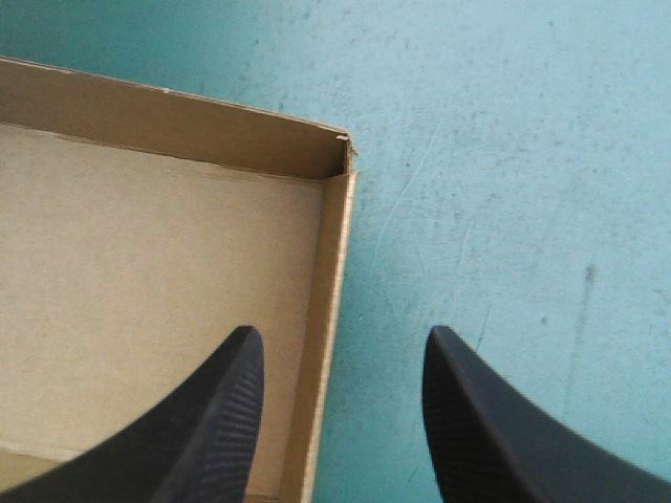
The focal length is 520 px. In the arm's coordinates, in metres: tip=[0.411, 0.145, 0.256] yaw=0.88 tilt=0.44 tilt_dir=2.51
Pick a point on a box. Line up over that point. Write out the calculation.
Box: pixel (171, 219)
Spot straight below the gripper: (342, 306)
Gap right in the image ≈ -0.098 m
Gap up in the image ≈ 0.048 m
Image right, in the arm's axes = (cos(yaw), sin(yaw)) = (cos(0.88), sin(0.88)) = (0.637, 0.771)
Image up, in the arm's axes = (-sin(yaw), cos(yaw)) = (-0.771, 0.637)
Move = gap right × image right + gap up × image up = -0.098 × (0.637, 0.771) + 0.048 × (-0.771, 0.637) = (-0.099, -0.045) m
New position = tip + move = (0.411, 0.145) + (-0.099, -0.045) = (0.312, 0.100) m
Distance to move = √((-0.099)² + (-0.045)²) = 0.109 m
Lined up before moving (within 0.02 m)? 0.109 ≥ 0.02, so no
